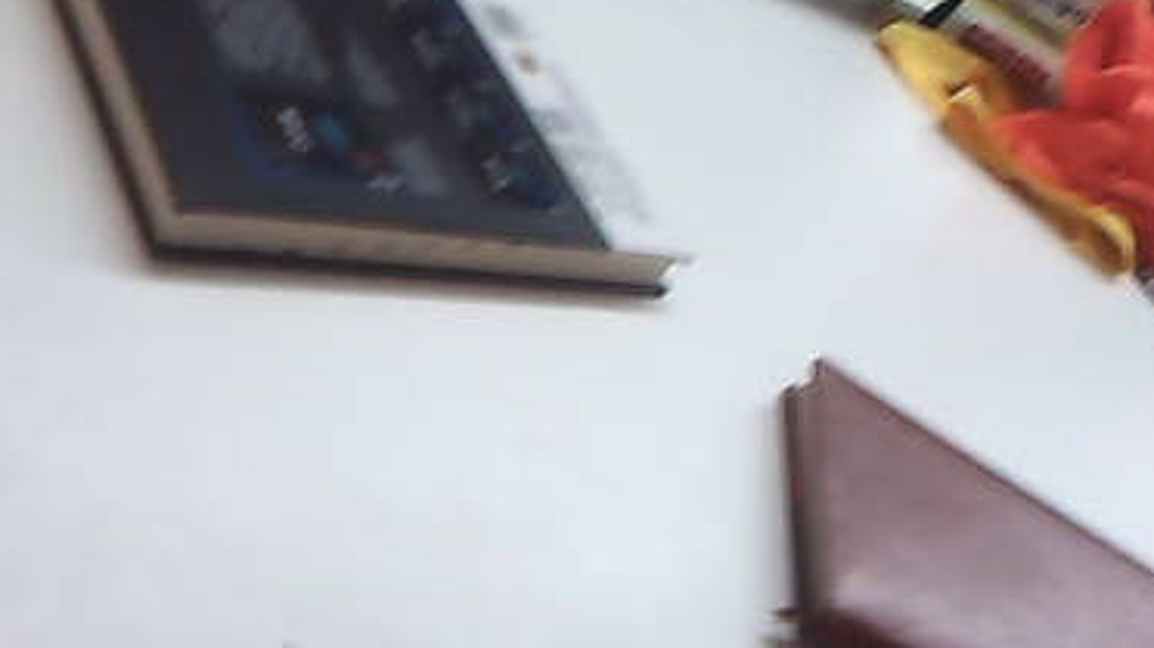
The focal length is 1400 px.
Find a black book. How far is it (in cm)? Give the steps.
Position in the image: (345, 88)
Opposite edges: (76, 50), (640, 211)
Span in pixels = √((640 − 76)² + (211 − 50)²) = 587 px
Real span ≈ 23.8 cm
Distance from the camera = focal length × real span ÷ span in pixels = 1400 × 23.8 ÷ 587 = 56.8 cm
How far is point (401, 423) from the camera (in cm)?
45.6
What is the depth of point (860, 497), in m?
0.542
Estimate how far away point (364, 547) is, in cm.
40.9
